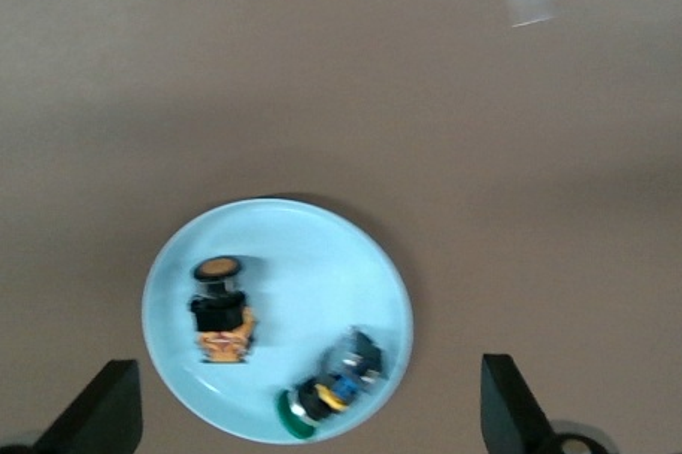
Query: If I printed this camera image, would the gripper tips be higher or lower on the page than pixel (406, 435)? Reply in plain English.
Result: In the camera image, the gripper tips appear higher than pixel (406, 435).
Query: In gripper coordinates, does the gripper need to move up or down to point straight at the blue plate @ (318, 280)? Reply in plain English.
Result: For pointing at the blue plate @ (318, 280), the required vertical shift in the gripper's frame is down.
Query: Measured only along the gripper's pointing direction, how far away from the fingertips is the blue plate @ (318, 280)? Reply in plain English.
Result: Measured along the approach axis, the fingertips are short of the blue plate @ (318, 280) by 237 millimetres.
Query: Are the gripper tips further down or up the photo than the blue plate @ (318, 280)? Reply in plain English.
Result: The gripper tips are further down in the photo.
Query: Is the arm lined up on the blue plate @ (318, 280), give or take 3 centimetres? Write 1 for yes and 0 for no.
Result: 0
